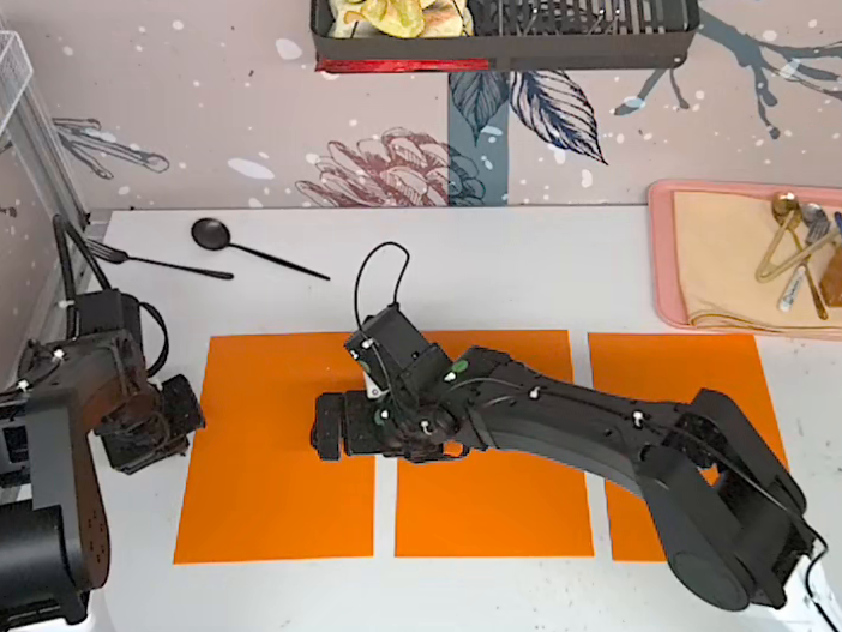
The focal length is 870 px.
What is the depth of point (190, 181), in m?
1.239
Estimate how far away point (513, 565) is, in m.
0.908
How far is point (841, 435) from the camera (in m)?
1.009
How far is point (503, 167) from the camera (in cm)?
123.5
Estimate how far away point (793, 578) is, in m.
0.605
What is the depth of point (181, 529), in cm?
94.2
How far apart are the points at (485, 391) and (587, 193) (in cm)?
61.5
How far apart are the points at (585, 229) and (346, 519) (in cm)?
53.1
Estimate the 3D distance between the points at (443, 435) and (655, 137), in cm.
64.7
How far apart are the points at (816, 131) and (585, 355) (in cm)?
47.6
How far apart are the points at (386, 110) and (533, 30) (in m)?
0.233
